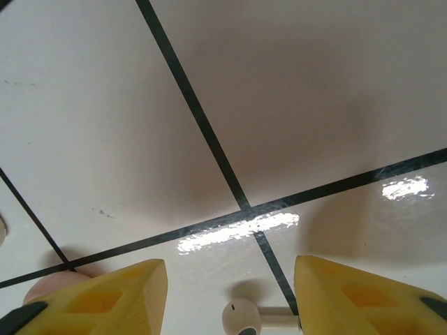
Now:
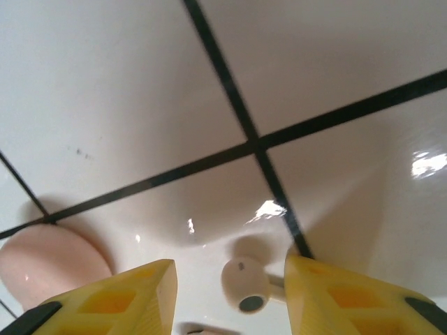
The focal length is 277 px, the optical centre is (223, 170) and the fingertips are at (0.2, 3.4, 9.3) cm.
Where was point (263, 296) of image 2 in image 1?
[255, 328]
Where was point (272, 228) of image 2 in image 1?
[262, 274]
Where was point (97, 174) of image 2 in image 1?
[116, 230]
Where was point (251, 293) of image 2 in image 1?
[245, 326]
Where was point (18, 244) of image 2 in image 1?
[43, 291]
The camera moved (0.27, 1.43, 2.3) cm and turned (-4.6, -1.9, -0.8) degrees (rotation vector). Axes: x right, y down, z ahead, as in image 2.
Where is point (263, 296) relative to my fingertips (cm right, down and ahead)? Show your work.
In image 1: (255, 328)
Lens distortion: small
With the camera's turn undone = (255, 328) rotated by (4.6, 1.9, 0.8) degrees = (261, 301)
Disparity in y = 301 - 296 = 5 px, too small to triangulate
Estimated depth ≈ 8.8 cm
Right of the camera = (x - centre x) * depth / focal length = (263 - 223) * 8.8 / 277 = 1.3 cm
Down from the camera = (y - centre y) * depth / focal length = (296 - 170) * 8.8 / 277 = 4.0 cm
Offset = (right, down, depth) - fingertips = (1.3, 4.0, 8.8) - (0.2, 3.4, 9.3) = (1.1, 0.6, -0.5) cm
If I closed now, would that point be between the fingertips? yes
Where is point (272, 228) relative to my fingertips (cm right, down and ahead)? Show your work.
In image 1: (262, 274)
Lens distortion: small
With the camera's turn undone = (262, 274) rotated by (4.6, 1.9, 0.8) degrees = (269, 250)
Disparity in y = 250 - 228 = 22 px
Pixels from centre = 250 - 170 = 80 px
Depth = (focal length * move down - pixels from centre * move ahead) / disparity = (277 * 1.43 - 80 * 2.3) / 22 = (396.11 - 184) / 22 = 212.11 / 22 = 9.6 cm
Right of the camera = (x - centre x) * depth / focal length = (272 - 223) * 9.6 / 277 = 1.7 cm
Down from the camera = (y - centre y) * depth / focal length = (228 - 170) * 9.6 / 277 = 2.0 cm
Offset = (right, down, depth) - fingertips = (1.7, 2.0, 9.6) - (0.2, 3.4, 9.3) = (1.5, -1.4, 0.3) cm
If I closed now, would that point be between the fingertips? maybe
